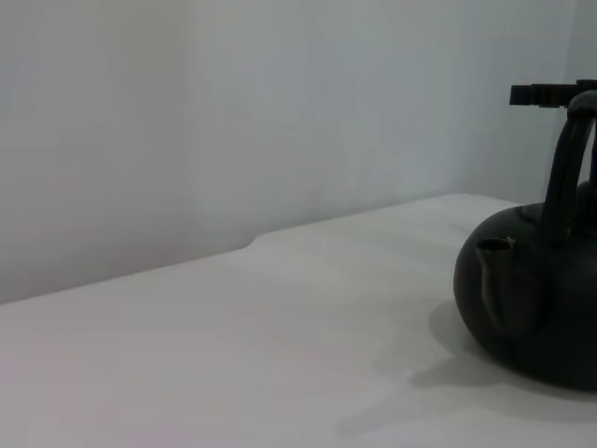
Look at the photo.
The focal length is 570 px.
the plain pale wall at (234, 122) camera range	53.8 centimetres
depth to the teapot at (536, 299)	32.2 centimetres
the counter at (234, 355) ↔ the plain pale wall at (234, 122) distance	24.3 centimetres
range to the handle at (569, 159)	30.8 centimetres
